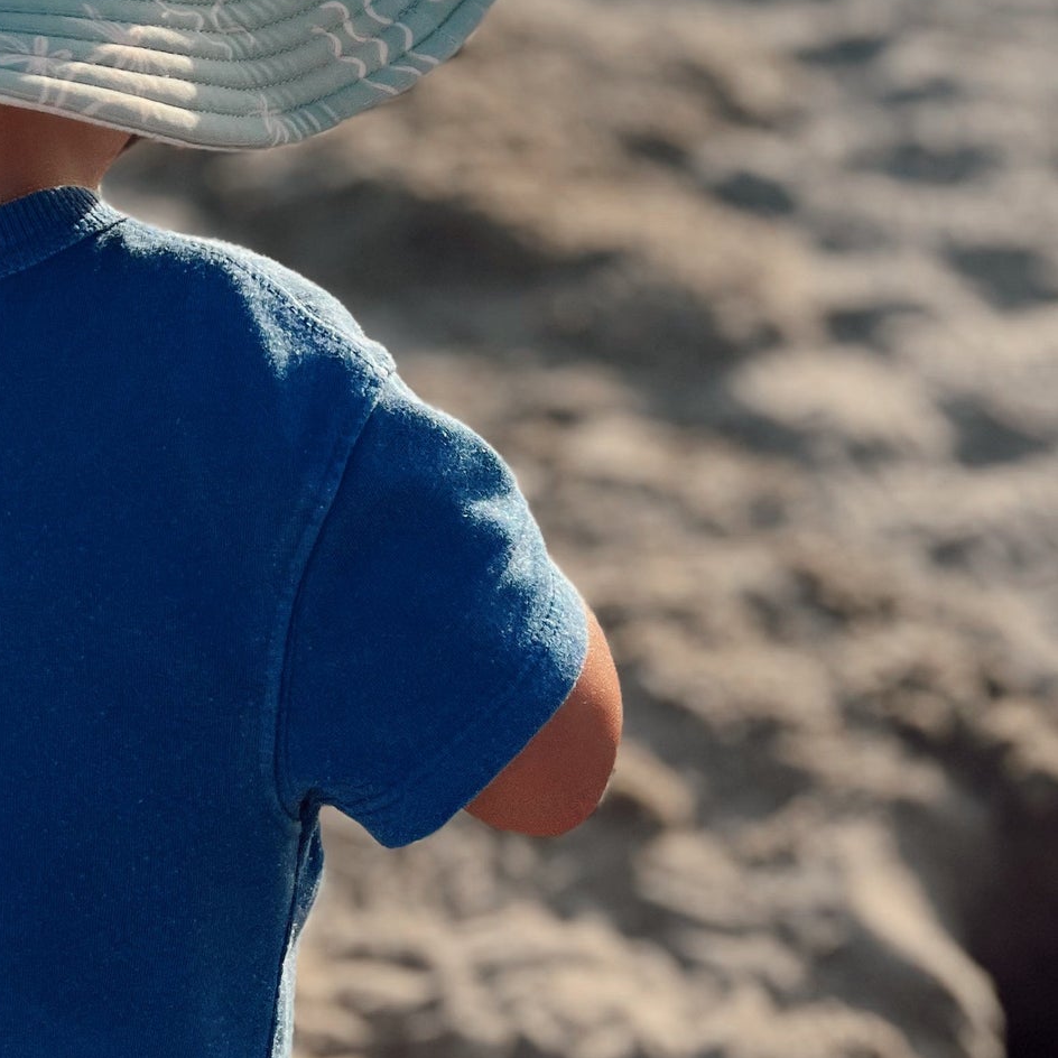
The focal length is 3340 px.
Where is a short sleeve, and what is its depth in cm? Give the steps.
Position in the image: (419, 627)
Opposite edges: (383, 842), (455, 420)
Apparent span = √((455 - 383)² + (842 - 420)²) = 428 px
Real span ≈ 12.2 cm
Depth = focal length × real span / apparent span = 3340 × 12.2 / 428 = 95.2 cm
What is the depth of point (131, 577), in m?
0.95
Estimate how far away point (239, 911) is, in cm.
99.8
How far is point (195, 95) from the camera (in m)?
0.98
